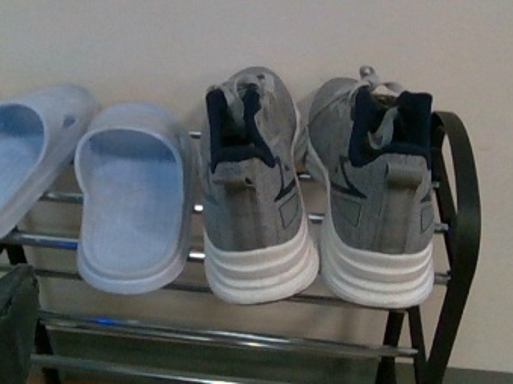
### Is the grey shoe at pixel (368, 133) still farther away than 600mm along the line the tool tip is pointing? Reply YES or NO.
NO

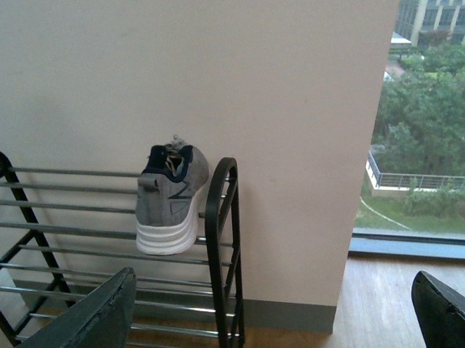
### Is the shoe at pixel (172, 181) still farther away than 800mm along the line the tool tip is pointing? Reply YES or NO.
NO

